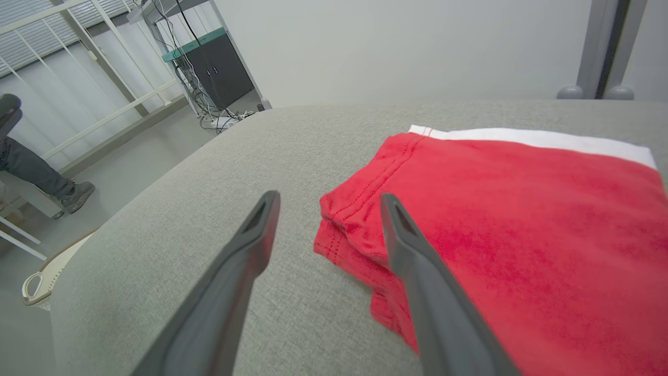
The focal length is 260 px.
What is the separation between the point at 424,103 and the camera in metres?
0.364

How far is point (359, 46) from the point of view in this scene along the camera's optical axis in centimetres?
66.9

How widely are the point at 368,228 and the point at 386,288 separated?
0.030 meters

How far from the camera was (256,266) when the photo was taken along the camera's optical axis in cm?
8.0

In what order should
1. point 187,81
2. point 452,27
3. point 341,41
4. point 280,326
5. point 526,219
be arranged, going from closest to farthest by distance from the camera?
point 526,219 < point 280,326 < point 452,27 < point 341,41 < point 187,81

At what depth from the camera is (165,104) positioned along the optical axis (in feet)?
8.858

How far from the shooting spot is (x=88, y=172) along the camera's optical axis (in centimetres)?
246.9

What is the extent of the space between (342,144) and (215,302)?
0.893ft

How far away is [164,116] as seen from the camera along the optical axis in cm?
282.6

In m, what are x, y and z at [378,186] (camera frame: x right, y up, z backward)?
(0.028, -0.001, -0.157)

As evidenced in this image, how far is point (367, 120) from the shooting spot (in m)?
0.362

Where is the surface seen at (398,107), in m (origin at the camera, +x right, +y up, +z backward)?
(0.097, 0.114, -0.377)

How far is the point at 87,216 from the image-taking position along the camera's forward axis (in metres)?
1.865

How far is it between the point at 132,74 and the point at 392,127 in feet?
10.340

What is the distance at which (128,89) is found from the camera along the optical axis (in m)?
2.462

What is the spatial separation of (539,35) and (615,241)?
20.28 inches

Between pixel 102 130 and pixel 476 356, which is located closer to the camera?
pixel 476 356

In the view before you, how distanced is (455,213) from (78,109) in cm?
325.8

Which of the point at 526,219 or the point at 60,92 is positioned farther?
the point at 60,92

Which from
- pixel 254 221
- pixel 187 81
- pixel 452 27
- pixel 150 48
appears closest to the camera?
pixel 254 221

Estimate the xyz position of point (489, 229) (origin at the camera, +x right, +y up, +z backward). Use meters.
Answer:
(0.072, -0.020, -0.116)

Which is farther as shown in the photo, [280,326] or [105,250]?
[105,250]

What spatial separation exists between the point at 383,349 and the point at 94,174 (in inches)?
127.96
